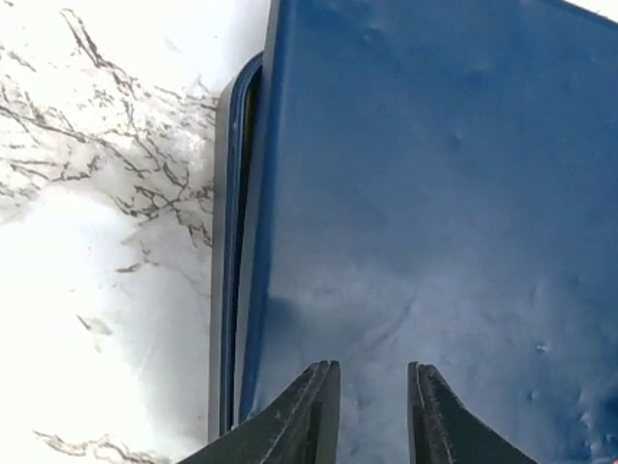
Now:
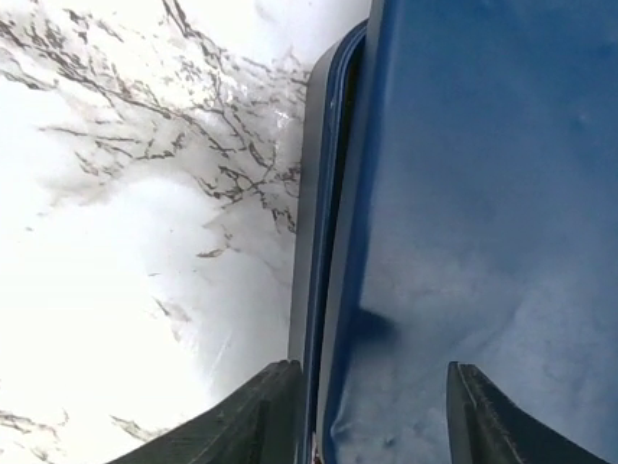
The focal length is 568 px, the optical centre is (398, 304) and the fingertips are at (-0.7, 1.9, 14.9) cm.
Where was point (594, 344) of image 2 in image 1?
[484, 334]
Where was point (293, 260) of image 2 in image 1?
[210, 272]
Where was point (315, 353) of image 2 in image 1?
[230, 351]
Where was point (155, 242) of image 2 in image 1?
[73, 259]
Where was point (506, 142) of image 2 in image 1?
[392, 157]
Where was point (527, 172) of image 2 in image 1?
[412, 183]
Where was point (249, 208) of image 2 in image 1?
[165, 225]
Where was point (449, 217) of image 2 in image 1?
[345, 224]
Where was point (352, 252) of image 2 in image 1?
[258, 256]
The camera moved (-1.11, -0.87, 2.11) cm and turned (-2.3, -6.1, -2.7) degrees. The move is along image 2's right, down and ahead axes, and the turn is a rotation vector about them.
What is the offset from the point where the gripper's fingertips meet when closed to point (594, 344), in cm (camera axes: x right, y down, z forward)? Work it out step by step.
Same point in image 1: (484, 334)
Lens distortion: small
With the camera's turn undone = (484, 334) rotated by (2.3, 6.1, 2.7) degrees = (546, 317)
Shift in x = 546 - 594 = -48 px
Pixels from centre = 546 - 398 = 148 px
Depth = (focal length * move right - pixels from centre * move ahead) / shift = (568 * (-1.11) - 148 * 2.11) / (-48) = (-630.48 - 312.28) / (-48) = -942.76 / (-48) = 19.6 cm
Right of the camera = (x - centre x) * depth / focal length = (594 - 398) * 19.6 / 568 = 6.8 cm
Down from the camera = (y - centre y) * depth / focal length = (344 - 304) * 19.6 / 568 = 1.4 cm
Offset = (right, down, depth) - fingertips = (6.8, 1.4, 19.6) - (-0.7, 1.9, 14.9) = (7.5, -0.5, 4.7) cm
Would closing now pinch that exact spot? no
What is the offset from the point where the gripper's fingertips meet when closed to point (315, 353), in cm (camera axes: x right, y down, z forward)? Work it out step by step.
Same point in image 1: (230, 351)
Lens distortion: small
With the camera's turn undone = (230, 351) rotated by (2.3, 6.1, 2.7) degrees = (293, 321)
Shift in y = 321 - 353 = -32 px
Pixels from centre = 321 - 304 = 17 px
Depth = (focal length * move down - pixels from centre * move ahead) / shift = (568 * (-0.87) - 17 * 2.11) / (-32) = (-494.16 - 35.87) / (-32) = -530.03 / (-32) = 16.6 cm
Right of the camera = (x - centre x) * depth / focal length = (315 - 398) * 16.6 / 568 = -2.4 cm
Down from the camera = (y - centre y) * depth / focal length = (353 - 304) * 16.6 / 568 = 1.4 cm
Offset = (right, down, depth) - fingertips = (-2.4, 1.4, 16.6) - (-0.7, 1.9, 14.9) = (-1.7, -0.5, 1.7) cm
Would closing now pinch that exact spot? maybe
